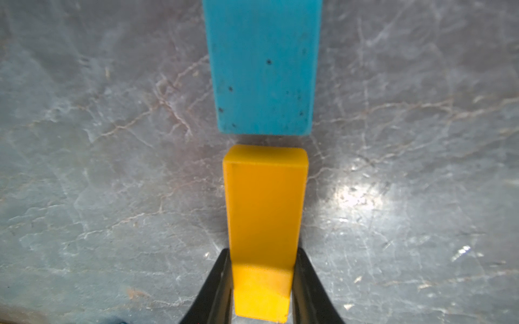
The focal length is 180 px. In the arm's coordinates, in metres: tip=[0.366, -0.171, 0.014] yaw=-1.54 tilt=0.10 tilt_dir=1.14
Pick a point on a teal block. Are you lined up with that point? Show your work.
Teal block: pixel (262, 34)
Going straight down, the gripper lands at: (261, 259)
Error right in the image ≈ 0.002 m
Error up in the image ≈ 0.092 m
Image right, in the arm's axes = (cos(yaw), sin(yaw)) = (cos(-1.54), sin(-1.54)) = (0.031, -1.000)
Image up, in the arm's axes = (-sin(yaw), cos(yaw)) = (1.000, 0.031)
Move = error right · image right + error up · image up = 0.002 · (0.031, -1.000) + 0.092 · (1.000, 0.031) = (0.092, 0.001) m
New position = tip + move = (0.366, -0.171) + (0.092, 0.001) = (0.458, -0.170) m
Distance to move = √(0.092² + 0.001²) = 0.092 m
Lined up (within 0.02 m)? 0.092 ≥ 0.02, so no
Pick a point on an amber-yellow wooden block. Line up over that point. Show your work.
Amber-yellow wooden block: pixel (265, 173)
Going straight down, the gripper lands at: (261, 259)
Error right in the image ≈ 0.003 m
Error up in the image ≈ 0.054 m
Image right, in the arm's axes = (cos(yaw), sin(yaw)) = (cos(-1.54), sin(-1.54)) = (0.031, -1.000)
Image up, in the arm's axes = (-sin(yaw), cos(yaw)) = (1.000, 0.031)
Move = error right · image right + error up · image up = 0.003 · (0.031, -1.000) + 0.054 · (1.000, 0.031) = (0.054, -0.001) m
New position = tip + move = (0.366, -0.171) + (0.054, -0.001) = (0.420, -0.172) m
Distance to move = √(0.054² + (-0.001)²) = 0.054 m
Already lined up (within 0.02 m)? 0.054 ≥ 0.02, so no
